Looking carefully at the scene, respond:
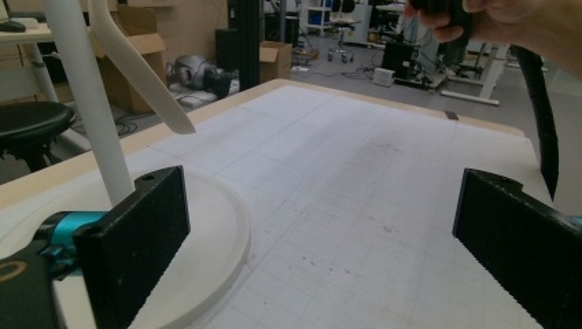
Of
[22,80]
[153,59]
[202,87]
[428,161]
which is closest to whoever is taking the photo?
[428,161]

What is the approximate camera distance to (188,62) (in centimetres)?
262.0

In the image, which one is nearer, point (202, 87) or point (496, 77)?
point (202, 87)

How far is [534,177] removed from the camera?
16.40 inches

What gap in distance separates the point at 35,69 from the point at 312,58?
121.35 inches

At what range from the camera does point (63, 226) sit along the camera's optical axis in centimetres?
6.4

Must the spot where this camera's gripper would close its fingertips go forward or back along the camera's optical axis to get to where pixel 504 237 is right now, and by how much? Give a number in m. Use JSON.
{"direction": "back", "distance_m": 0.039}

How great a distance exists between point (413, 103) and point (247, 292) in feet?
9.71

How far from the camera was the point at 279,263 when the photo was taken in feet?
0.86

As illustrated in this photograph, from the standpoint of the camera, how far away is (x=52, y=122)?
96.1 cm

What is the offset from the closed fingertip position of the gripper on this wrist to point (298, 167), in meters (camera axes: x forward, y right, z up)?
(0.290, 0.000, 0.003)

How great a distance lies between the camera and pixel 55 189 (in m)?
0.34

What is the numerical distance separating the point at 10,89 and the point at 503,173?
2.21m

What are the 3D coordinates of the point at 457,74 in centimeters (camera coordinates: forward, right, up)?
(368.7, 207.3, 112.1)

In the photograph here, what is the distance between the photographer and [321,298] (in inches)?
9.26

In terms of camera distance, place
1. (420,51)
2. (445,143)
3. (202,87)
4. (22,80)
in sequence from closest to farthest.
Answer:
1. (445,143)
2. (22,80)
3. (202,87)
4. (420,51)

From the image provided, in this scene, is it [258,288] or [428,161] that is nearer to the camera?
[258,288]

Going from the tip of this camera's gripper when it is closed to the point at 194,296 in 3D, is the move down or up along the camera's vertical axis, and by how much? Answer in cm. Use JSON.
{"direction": "down", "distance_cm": 9.0}

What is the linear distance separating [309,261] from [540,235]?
0.716 feet

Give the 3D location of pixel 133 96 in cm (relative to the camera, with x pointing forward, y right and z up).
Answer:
(213.1, -113.2, 48.9)

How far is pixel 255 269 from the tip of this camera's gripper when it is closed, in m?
0.17

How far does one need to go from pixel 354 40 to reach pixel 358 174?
14.704 ft

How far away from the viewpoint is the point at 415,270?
0.863ft

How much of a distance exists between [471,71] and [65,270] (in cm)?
447.7

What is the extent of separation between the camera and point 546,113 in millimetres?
385

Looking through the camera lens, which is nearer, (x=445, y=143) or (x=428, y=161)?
(x=428, y=161)

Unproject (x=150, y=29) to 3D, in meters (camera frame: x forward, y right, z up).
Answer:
(2.181, -1.039, 0.997)
